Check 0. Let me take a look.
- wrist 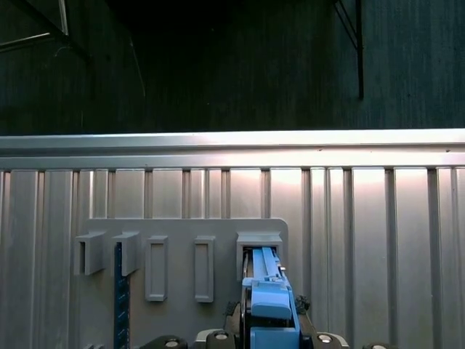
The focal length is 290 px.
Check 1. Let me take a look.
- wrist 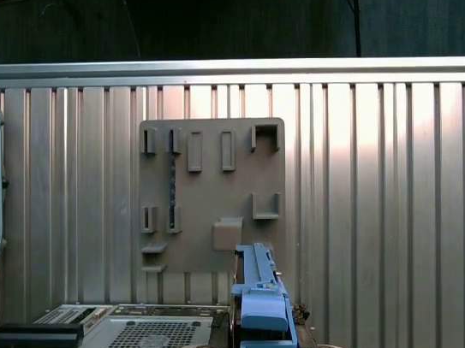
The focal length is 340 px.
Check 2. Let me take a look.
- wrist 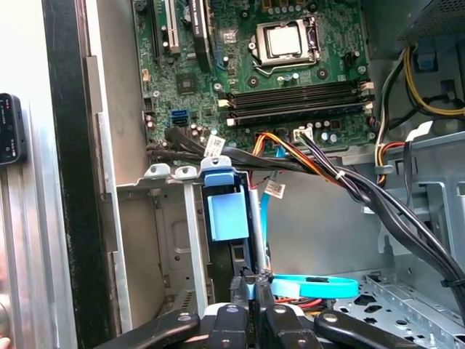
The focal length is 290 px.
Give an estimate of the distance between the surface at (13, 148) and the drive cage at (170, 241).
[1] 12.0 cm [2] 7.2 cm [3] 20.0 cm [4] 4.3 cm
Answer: 3
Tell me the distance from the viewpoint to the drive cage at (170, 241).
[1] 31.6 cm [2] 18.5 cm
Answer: 1
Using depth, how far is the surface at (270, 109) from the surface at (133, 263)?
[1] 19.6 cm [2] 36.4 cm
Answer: 1
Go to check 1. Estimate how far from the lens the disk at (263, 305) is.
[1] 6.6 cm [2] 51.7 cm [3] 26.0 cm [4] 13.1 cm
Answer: 4
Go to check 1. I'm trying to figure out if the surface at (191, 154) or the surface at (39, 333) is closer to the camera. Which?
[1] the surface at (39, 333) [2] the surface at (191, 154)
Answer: 1
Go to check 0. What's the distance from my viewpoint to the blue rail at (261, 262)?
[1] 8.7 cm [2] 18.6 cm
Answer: 2
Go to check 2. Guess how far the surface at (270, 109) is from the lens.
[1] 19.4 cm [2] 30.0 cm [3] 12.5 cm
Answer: 2
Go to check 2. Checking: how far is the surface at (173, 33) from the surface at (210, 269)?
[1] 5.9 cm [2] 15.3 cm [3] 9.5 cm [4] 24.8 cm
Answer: 4
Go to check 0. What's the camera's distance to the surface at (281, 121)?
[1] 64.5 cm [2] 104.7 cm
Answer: 2
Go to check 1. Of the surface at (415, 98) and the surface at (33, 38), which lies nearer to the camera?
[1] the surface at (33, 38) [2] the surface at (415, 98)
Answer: 2
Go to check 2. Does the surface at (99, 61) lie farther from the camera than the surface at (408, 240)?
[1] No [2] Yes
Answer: 1
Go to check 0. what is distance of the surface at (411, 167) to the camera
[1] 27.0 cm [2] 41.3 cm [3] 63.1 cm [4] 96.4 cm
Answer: 1
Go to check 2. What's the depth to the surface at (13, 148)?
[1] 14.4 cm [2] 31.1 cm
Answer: 2
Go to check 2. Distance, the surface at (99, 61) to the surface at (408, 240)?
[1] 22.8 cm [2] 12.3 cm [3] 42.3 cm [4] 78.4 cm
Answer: 1
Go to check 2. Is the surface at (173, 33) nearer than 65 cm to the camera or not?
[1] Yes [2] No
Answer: 1
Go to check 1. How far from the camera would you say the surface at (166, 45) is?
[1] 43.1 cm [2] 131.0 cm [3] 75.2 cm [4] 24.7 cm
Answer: 2
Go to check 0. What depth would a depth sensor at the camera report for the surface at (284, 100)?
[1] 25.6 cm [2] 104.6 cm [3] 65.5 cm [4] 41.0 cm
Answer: 2
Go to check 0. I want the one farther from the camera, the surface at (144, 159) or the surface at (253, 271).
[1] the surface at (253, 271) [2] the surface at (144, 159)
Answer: 2
